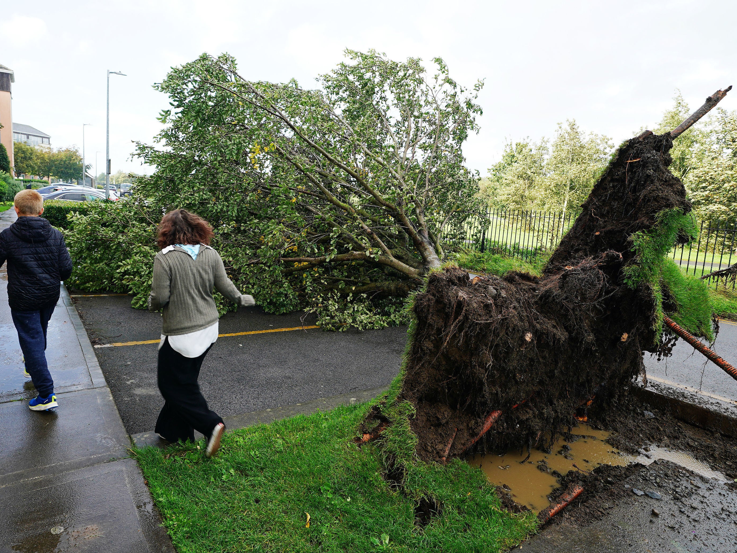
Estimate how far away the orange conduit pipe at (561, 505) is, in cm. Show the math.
Opposite edges: (538, 521), (580, 486)
Physical span: about 35.2 cm
Span in pixels = sqrt((580 - 538)^2 + (521 - 486)^2) = 55 px
Focal length: about 480 px
Distance from the camera = focal length * physical span / span in pixels = 480 * 35.2 / 55 = 307.2 cm
